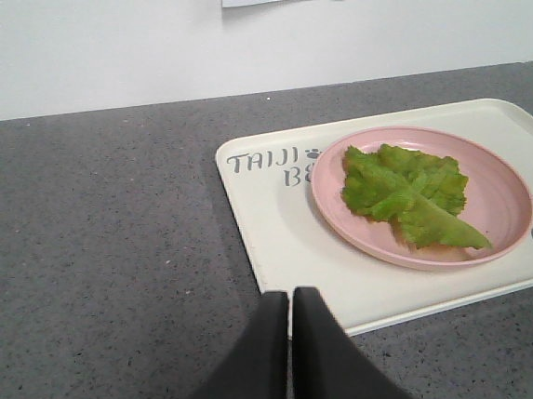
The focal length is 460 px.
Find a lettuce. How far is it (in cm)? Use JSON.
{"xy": [412, 190], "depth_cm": 41.3}
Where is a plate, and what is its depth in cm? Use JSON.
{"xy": [499, 206], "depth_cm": 43.0}
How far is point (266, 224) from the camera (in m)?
0.418
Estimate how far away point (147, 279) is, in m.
0.372
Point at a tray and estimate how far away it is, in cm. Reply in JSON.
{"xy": [294, 250], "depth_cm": 39.4}
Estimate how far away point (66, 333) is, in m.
0.334
